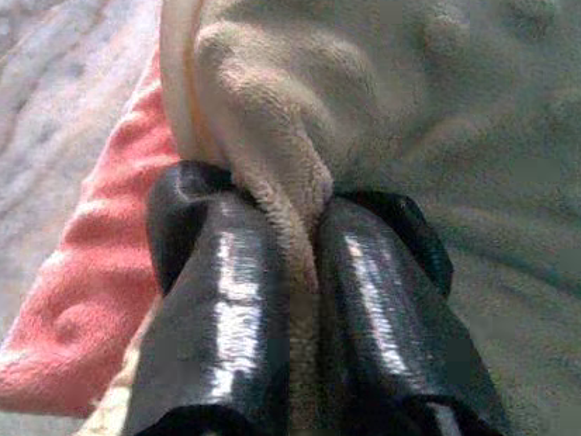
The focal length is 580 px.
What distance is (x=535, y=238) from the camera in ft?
0.361

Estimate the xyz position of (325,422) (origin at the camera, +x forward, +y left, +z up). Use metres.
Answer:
(0.072, -0.004, -0.025)

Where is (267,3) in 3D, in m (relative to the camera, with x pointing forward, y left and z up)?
(0.097, 0.004, 0.037)

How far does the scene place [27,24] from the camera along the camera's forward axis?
447mm

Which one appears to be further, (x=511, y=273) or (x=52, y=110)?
(x=52, y=110)

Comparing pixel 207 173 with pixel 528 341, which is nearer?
pixel 207 173

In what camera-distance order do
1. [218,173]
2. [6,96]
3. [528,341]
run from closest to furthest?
[218,173]
[528,341]
[6,96]

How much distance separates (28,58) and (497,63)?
43.0cm

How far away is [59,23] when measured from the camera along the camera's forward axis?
1.490 feet

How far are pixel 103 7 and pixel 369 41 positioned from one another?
43.2 cm

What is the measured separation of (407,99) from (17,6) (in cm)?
45.1

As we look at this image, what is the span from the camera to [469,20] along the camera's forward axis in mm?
101

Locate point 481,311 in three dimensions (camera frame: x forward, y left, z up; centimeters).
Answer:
(11.4, -3.7, -1.8)

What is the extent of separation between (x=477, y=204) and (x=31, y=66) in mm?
427

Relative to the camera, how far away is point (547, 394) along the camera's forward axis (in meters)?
0.107

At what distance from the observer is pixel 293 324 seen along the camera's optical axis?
0.247ft

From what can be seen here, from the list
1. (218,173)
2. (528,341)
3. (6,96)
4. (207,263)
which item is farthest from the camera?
(6,96)

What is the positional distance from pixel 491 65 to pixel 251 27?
0.143ft

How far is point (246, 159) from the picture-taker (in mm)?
87

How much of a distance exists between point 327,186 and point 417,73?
0.031 m

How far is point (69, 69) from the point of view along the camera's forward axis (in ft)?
1.469

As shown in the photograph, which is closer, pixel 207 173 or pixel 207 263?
pixel 207 263

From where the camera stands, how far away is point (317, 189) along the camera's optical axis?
87 millimetres
